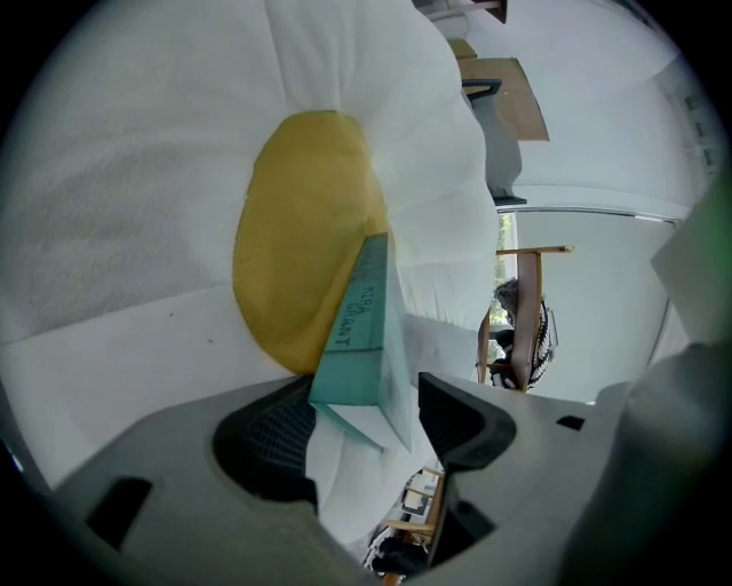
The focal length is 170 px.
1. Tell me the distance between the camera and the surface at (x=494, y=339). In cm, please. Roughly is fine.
94
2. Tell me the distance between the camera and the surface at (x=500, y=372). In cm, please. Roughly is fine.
80
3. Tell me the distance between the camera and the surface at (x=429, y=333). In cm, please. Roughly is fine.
41
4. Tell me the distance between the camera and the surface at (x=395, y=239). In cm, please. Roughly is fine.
39
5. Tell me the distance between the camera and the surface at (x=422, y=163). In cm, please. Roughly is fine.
29
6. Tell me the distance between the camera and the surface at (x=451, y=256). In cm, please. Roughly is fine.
43
